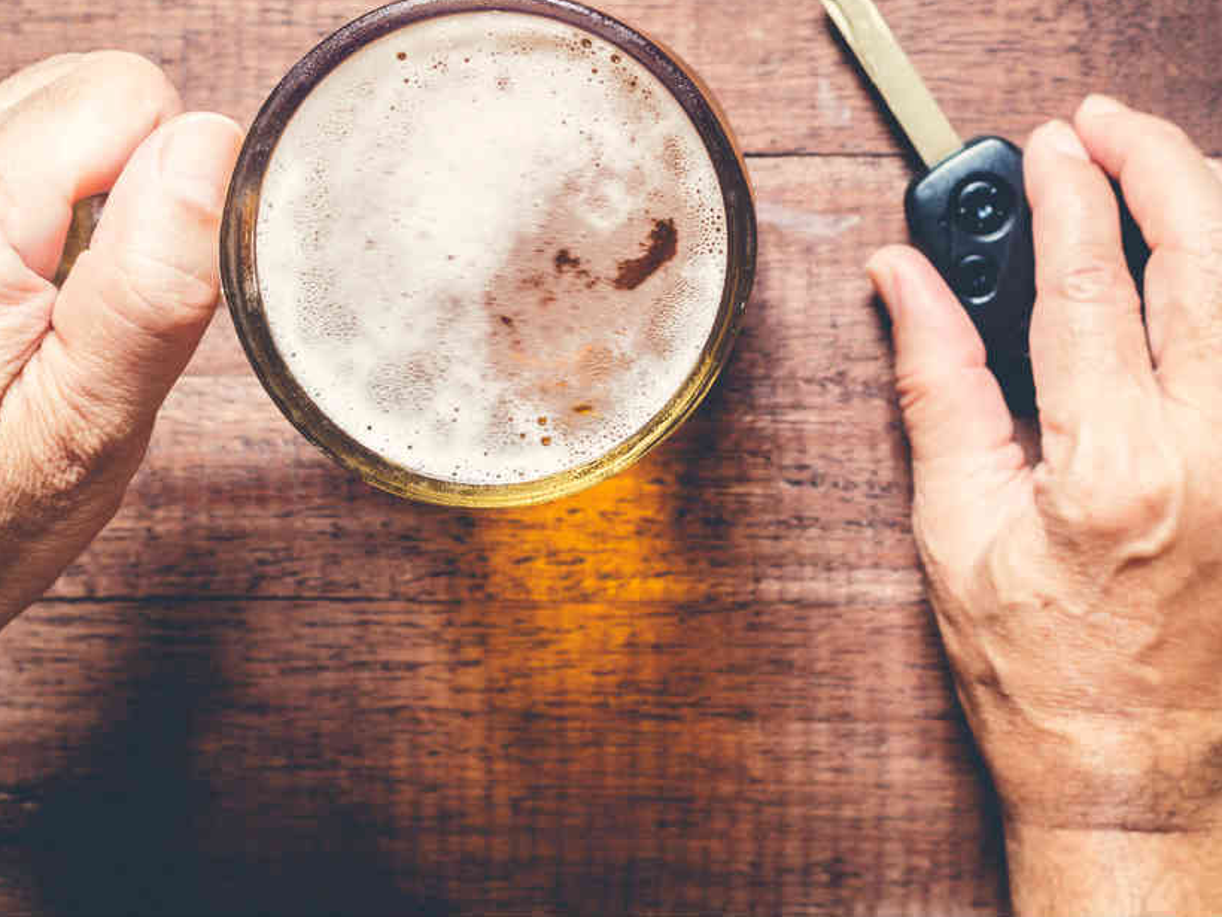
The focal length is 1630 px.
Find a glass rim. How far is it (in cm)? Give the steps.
Pixel: (248, 219)
Opposite edges: (225, 294), (753, 190)
Size in the image = sqrt((753 - 225)^2 + (294 - 190)^2) = 538 px
Real size: about 9.1 cm
Depth = focal length * real size / size in the image = 1630 * 9.1 / 538 = 27.6 cm
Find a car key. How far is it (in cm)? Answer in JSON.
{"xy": [958, 196], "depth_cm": 32.4}
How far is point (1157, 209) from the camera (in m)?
0.32
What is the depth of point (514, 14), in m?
0.28
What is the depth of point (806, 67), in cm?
33.4
